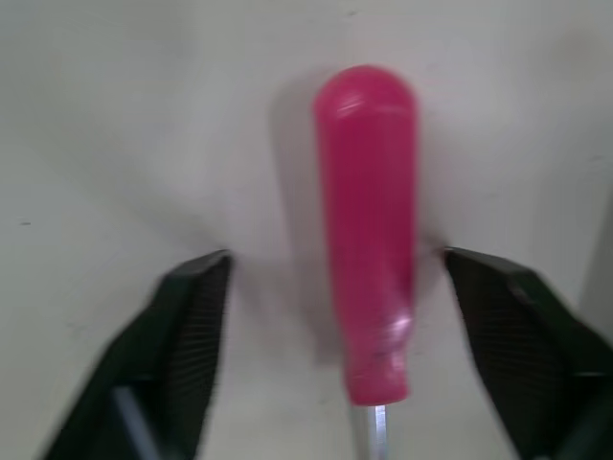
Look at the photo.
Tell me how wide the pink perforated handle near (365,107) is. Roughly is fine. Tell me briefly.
In reality, the pink perforated handle near (365,107) is 2cm wide.
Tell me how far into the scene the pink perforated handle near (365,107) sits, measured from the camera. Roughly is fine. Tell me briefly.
The camera is separated from the pink perforated handle near (365,107) by 7cm.
